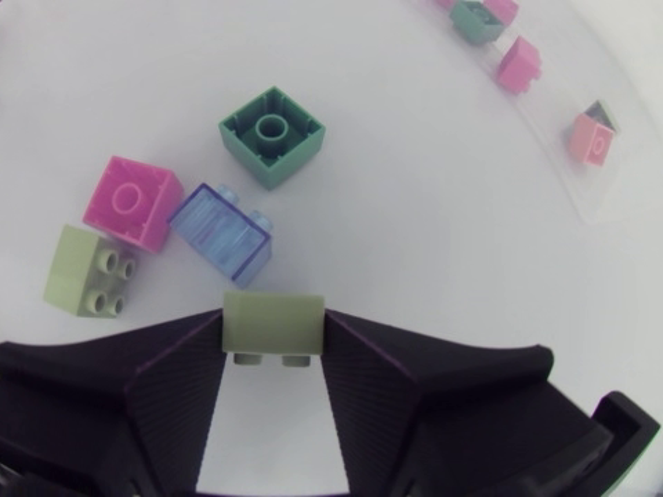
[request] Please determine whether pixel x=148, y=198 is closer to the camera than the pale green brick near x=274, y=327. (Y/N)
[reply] N
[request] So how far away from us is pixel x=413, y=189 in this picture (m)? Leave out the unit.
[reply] 0.146
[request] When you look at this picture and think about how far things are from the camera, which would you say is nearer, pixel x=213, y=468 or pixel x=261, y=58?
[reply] pixel x=213, y=468
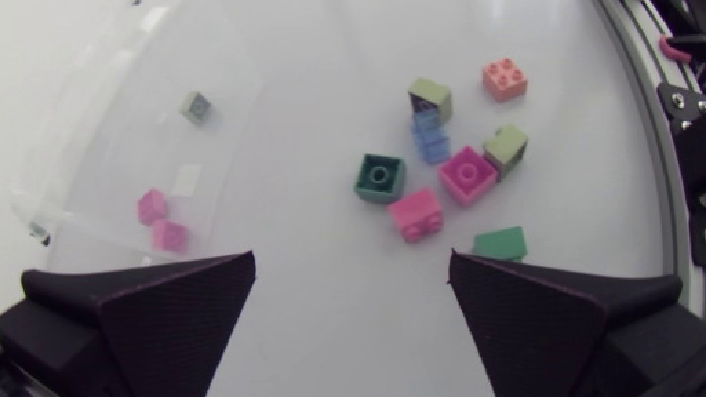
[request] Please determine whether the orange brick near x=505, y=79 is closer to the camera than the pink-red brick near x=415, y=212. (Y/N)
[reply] N
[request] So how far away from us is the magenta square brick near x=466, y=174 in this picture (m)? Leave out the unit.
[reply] 0.218
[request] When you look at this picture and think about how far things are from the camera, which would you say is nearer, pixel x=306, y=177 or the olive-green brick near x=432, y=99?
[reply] olive-green brick near x=432, y=99
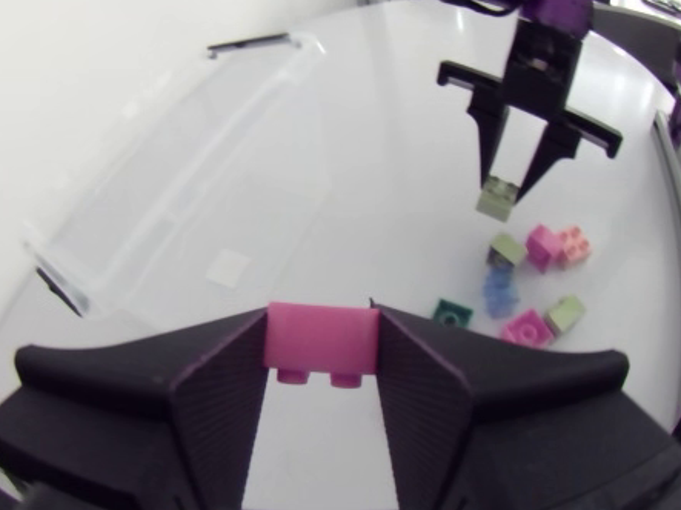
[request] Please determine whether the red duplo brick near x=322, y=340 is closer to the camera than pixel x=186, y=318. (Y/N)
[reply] Y
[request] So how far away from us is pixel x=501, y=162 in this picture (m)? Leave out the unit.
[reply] 0.366
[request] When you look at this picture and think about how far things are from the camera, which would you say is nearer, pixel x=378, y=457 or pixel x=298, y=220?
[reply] pixel x=378, y=457
